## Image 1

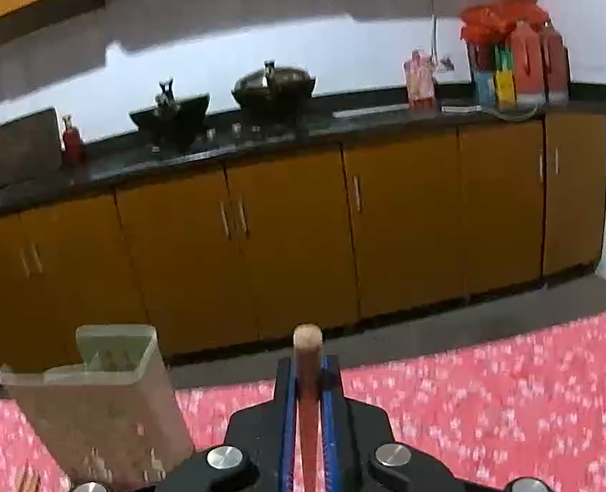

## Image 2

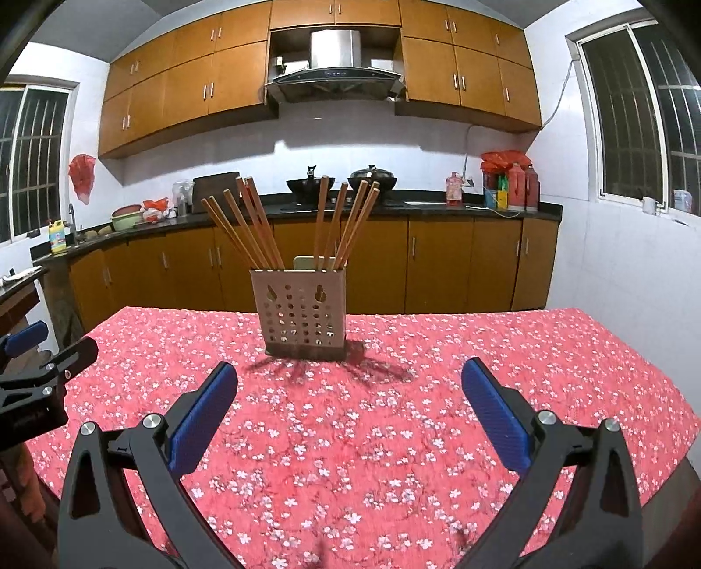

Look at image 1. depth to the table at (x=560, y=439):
1.0 feet.
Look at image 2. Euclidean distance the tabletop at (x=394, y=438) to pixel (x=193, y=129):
7.3 feet.
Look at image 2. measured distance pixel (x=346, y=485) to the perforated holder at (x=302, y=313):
0.8 feet.
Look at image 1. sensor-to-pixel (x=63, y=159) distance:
5.7 feet.
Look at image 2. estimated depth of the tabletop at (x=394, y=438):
0.8 feet.
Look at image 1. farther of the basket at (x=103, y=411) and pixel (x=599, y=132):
Pixel (x=599, y=132).
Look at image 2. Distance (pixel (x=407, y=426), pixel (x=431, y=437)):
0.1 feet.
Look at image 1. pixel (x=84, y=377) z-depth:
0.9 feet.
